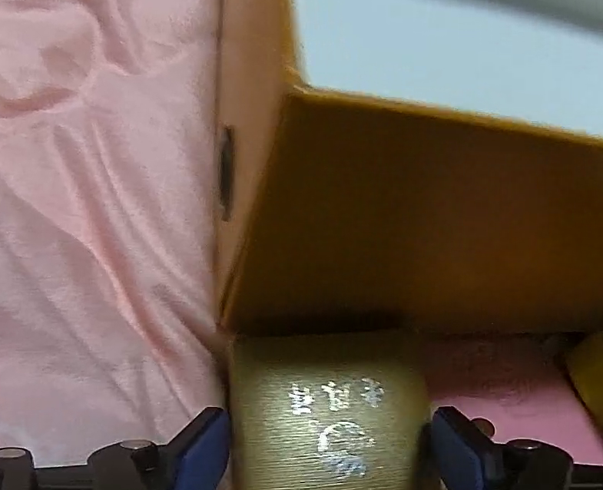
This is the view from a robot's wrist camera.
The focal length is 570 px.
camera range to the point at <488, 28>: 28.1 cm
camera range to the large orange box @ <558, 200>: 11.4 cm
camera range to the small gold box @ <328, 432>: 14.1 cm
